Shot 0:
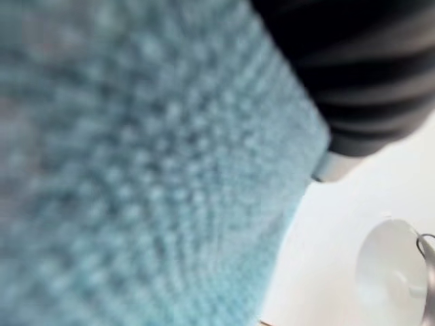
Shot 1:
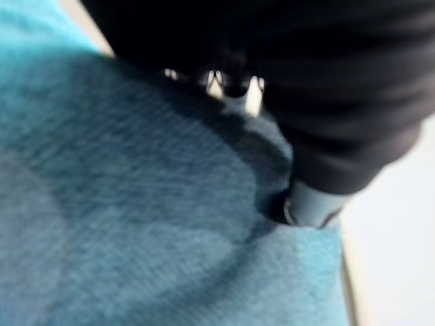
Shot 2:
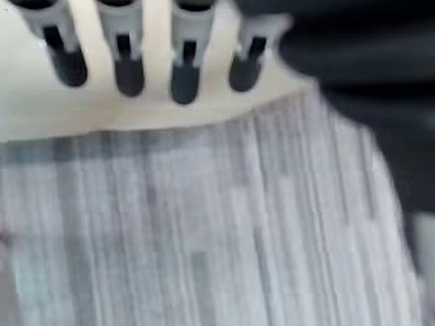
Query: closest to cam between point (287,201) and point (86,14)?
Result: point (86,14)
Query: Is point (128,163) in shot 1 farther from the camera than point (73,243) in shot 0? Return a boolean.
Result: True
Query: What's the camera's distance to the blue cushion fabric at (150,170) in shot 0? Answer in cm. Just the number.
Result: 6.8
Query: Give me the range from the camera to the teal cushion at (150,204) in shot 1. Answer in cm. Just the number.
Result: 8.9
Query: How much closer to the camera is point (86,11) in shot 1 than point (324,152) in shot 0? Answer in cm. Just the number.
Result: 2.8
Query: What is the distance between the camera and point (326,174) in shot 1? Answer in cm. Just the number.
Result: 7.6
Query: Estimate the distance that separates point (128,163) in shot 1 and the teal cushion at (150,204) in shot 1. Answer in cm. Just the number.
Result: 2.1
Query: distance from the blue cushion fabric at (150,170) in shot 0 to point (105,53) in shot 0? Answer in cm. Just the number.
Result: 3.8
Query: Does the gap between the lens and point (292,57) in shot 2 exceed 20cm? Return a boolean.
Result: False
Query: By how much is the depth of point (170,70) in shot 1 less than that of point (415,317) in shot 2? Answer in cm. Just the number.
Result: 72.5
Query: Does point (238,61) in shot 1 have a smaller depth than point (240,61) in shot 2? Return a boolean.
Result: True
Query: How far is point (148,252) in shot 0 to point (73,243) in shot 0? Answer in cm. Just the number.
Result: 3.0
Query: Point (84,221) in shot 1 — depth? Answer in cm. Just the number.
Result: 8.2
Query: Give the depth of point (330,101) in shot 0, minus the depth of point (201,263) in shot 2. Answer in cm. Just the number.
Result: -54.9
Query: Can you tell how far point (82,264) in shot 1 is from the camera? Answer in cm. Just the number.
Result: 8.0
